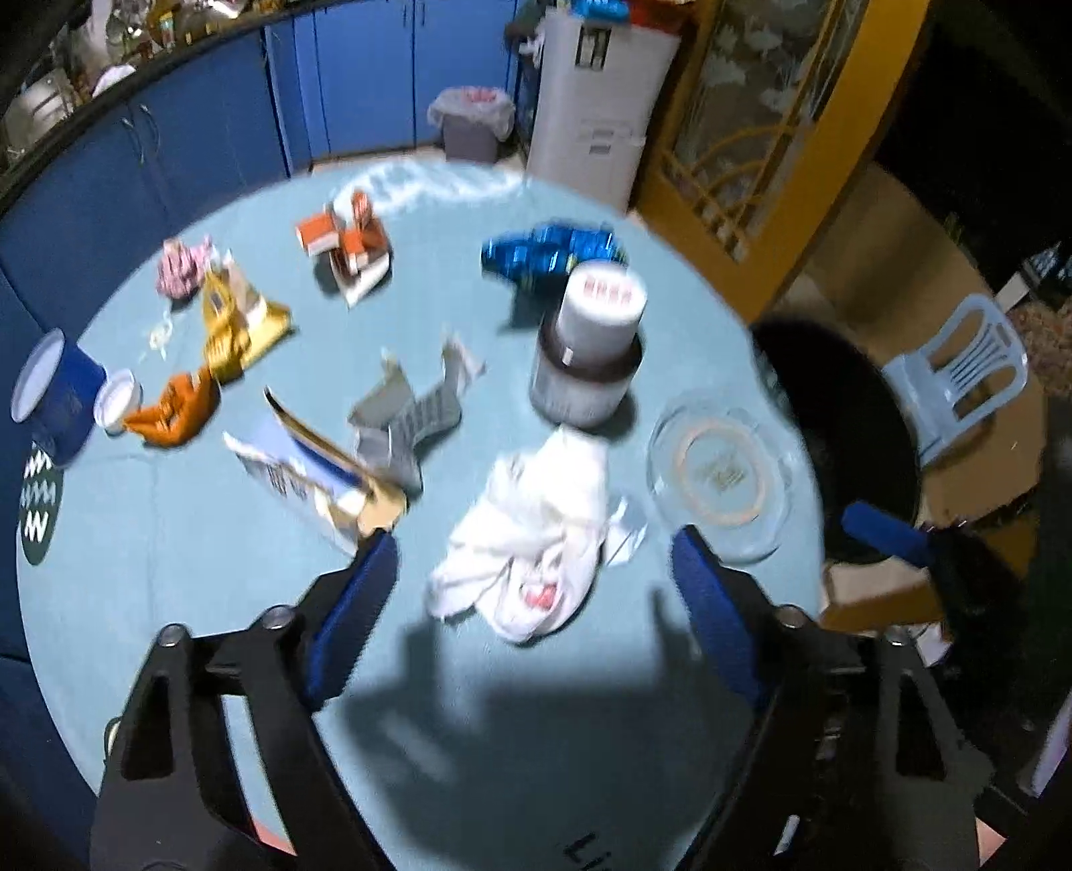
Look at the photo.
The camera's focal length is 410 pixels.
Q: in the picture, is the crumpled white tissue down or up relative to the gold wrapper near (235, 328)?
A: down
Q: In the camera view, which way is the blue foil wrapper near (550, 251) from the box scrap: left or right?
A: right
Q: Would the gold wrapper near (235, 328) have to shift to the right or to the left to be centred horizontally in the shot?
A: right
Q: Should the blue foil wrapper near (550, 251) go down or up in the frame in order to reach the box scrap?
A: down
Q: Is the gold wrapper near (235, 328) to the left or right of the crumpled white tissue in the image?
A: left
